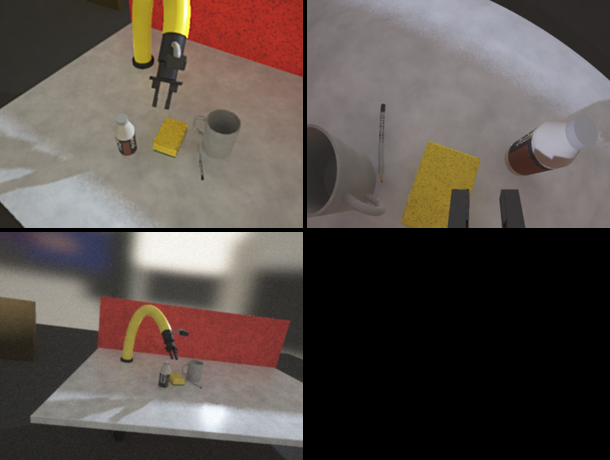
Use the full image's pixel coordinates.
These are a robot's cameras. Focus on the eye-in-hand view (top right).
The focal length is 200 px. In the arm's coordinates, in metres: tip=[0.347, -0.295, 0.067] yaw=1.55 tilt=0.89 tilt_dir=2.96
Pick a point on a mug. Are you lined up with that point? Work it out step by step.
Mug: pixel (317, 175)
Where the gripper would land if it went straight down: (464, 193)
Error right in the image ≈ -0.203 m
Error up in the image ≈ 0.006 m
Image right, in the arm's axes = (cos(yaw), sin(yaw)) = (cos(1.55), sin(1.55)) = (0.021, 1.000)
Image up, in the arm's axes = (-sin(yaw), cos(yaw)) = (-1.000, 0.021)
Move = error right × image right + error up × image up = -0.203 × (0.021, 1.000) + 0.006 × (-1.000, 0.021) = (-0.010, -0.203) m
New position = tip + move = (0.347, -0.295) + (-0.010, -0.203) = (0.337, -0.498) m
Distance to move = √((-0.010)² + (-0.203)²) = 0.203 m
Lined up (within 0.02 m)? 0.203 ≥ 0.02, so no
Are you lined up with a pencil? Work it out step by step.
Pencil: pixel (381, 141)
Where the gripper would land if it went straight down: (464, 193)
Error right in the image ≈ -0.114 m
Error up in the image ≈ 0.065 m
Image right, in the arm's axes = (cos(yaw), sin(yaw)) = (cos(1.55), sin(1.55)) = (0.021, 1.000)
Image up, in the arm's axes = (-sin(yaw), cos(yaw)) = (-1.000, 0.021)
Move = error right × image right + error up × image up = -0.114 × (0.021, 1.000) + 0.065 × (-1.000, 0.021) = (-0.067, -0.113) m
New position = tip + move = (0.347, -0.295) + (-0.067, -0.113) = (0.280, -0.408) m
Distance to move = √((-0.067)² + (-0.113)²) = 0.131 m
Lined up (within 0.02 m)? 0.131 ≥ 0.02, so no
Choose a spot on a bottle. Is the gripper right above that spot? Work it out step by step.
Bottle: pixel (550, 146)
Where the gripper would land if it went straight down: (464, 193)
Error right in the image ≈ 0.071 m
Error up in the image ≈ 0.042 m
Image right, in the arm's axes = (cos(yaw), sin(yaw)) = (cos(1.55), sin(1.55)) = (0.021, 1.000)
Image up, in the arm's axes = (-sin(yaw), cos(yaw)) = (-1.000, 0.021)
Move = error right × image right + error up × image up = 0.071 × (0.021, 1.000) + 0.042 × (-1.000, 0.021) = (-0.041, 0.072) m
New position = tip + move = (0.347, -0.295) + (-0.041, 0.072) = (0.306, -0.223) m
Distance to move = √((-0.041)² + 0.072²) = 0.083 m
Lined up (within 0.02 m)? 0.083 ≥ 0.02, so no
